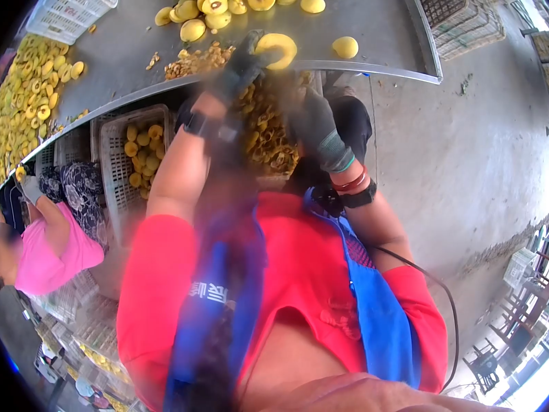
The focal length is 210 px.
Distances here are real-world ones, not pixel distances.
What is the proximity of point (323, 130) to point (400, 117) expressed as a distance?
0.813 meters

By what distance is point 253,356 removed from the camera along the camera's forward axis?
146mm

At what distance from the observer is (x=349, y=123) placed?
0.386 meters

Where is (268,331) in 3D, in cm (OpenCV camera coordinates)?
(-0.7, 11.1, 16.5)

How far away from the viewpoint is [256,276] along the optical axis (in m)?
0.209

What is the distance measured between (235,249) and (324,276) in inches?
4.50

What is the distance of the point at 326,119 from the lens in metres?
0.281

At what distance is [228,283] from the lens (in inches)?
7.87

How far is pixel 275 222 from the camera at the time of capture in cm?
34.1

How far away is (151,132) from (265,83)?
0.522 meters

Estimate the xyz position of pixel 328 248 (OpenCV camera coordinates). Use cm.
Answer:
(7.7, 6.2, 29.3)

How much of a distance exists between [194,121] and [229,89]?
2.94 inches

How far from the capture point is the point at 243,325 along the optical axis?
0.165 m

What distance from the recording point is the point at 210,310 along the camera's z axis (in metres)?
0.169

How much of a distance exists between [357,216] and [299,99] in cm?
22.0

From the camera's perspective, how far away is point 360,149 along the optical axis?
1.411 ft

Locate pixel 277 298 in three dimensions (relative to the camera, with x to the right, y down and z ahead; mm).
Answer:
(2, 100, 214)
